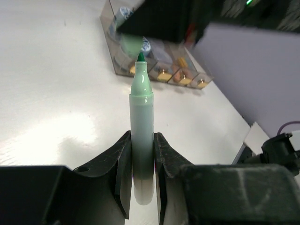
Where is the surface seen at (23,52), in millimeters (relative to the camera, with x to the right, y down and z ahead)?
(-223, -110, 316)

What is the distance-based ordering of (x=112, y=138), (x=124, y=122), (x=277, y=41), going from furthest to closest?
(x=277, y=41)
(x=124, y=122)
(x=112, y=138)

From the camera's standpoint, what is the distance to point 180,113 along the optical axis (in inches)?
18.71

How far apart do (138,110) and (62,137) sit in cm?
21.0

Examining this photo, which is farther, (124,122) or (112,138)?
(124,122)

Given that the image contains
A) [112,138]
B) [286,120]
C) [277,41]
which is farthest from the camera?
[286,120]

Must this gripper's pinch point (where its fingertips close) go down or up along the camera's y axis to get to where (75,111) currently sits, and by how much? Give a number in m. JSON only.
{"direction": "up", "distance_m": 0.023}

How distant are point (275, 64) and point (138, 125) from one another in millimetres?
680

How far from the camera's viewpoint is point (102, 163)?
8.3 centimetres

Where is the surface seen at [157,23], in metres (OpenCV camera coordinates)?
(0.007, -0.101, 0.202)

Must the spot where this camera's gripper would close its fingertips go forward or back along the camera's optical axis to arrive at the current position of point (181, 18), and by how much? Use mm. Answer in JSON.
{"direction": "forward", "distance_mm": 39}

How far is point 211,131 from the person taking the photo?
1.675 feet

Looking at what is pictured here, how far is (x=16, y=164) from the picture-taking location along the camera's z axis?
226 mm

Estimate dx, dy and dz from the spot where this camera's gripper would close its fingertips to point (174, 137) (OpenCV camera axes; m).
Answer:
(0.057, 0.034, 0.264)

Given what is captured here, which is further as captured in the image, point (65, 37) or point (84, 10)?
point (84, 10)

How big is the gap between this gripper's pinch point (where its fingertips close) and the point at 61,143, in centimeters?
17.8

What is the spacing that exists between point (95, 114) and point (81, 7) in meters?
0.337

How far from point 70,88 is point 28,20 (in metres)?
0.173

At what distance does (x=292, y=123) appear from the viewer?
639mm

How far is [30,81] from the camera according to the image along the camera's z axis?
0.969 feet

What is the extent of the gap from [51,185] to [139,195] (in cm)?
9.1

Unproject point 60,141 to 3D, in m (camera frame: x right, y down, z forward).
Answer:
(-0.135, 0.039, 0.271)

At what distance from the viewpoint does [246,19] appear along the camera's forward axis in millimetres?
183

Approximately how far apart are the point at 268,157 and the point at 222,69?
1.322ft

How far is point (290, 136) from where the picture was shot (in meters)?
0.405

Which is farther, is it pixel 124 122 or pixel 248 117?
pixel 248 117

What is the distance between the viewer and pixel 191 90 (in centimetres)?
56.7
